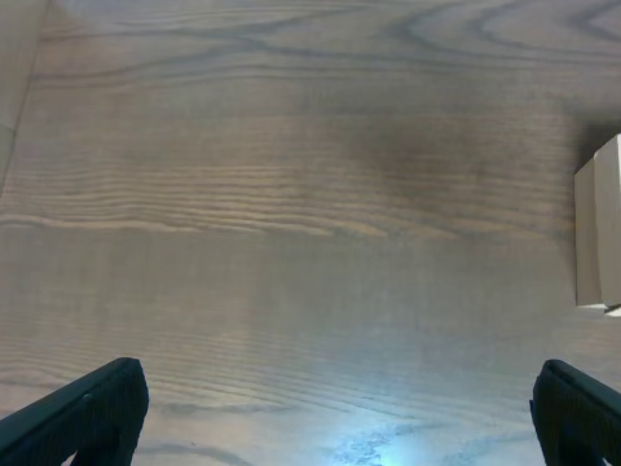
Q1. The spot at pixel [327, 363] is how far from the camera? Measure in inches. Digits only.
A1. 17.0

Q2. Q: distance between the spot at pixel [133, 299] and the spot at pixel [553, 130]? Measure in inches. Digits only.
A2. 19.9

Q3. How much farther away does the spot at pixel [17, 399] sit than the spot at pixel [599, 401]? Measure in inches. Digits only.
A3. 17.3

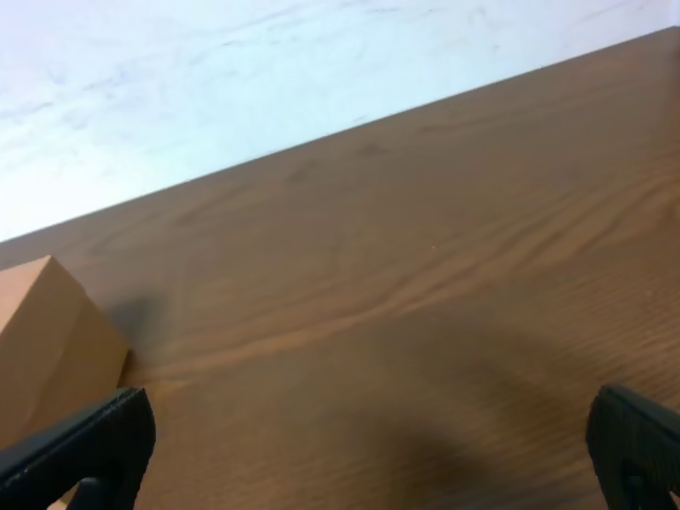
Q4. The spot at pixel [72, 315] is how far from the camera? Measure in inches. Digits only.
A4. 12.9

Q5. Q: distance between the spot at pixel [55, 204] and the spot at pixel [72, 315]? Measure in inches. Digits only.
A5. 14.1

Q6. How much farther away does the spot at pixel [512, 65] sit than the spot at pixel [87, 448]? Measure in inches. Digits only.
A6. 20.4

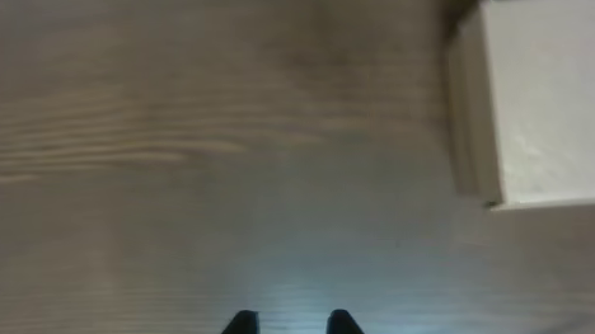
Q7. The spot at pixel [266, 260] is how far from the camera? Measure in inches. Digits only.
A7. 15.0

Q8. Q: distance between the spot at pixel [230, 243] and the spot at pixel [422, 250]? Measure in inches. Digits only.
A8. 6.9

